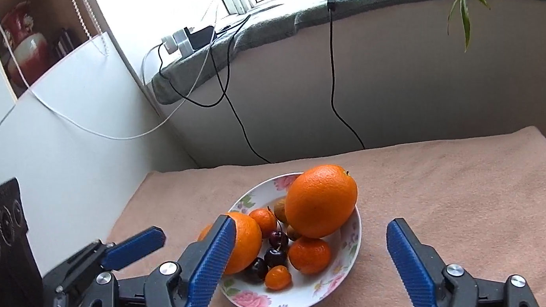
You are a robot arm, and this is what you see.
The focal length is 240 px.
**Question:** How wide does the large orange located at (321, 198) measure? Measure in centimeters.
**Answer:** Approximately 7.3 cm

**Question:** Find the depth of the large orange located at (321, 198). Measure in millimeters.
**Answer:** Approximately 211 mm

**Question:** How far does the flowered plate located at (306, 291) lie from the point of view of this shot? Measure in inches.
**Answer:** Approximately 8.1 in

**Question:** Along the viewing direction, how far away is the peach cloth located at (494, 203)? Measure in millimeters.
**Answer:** Approximately 207 mm

